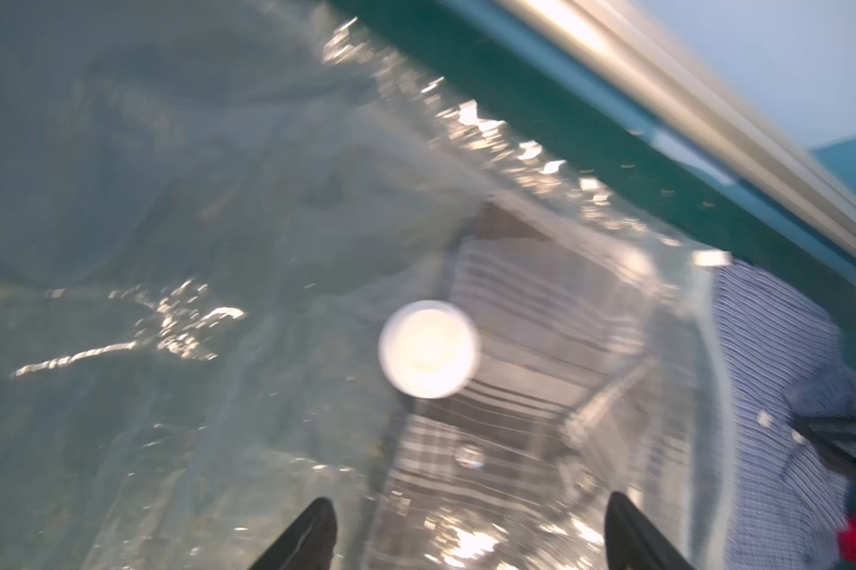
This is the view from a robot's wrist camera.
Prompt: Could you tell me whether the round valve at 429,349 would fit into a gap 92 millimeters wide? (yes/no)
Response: Yes

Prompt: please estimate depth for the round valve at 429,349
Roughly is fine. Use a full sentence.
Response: The camera sees the round valve at 429,349 at a depth of 0.22 meters.

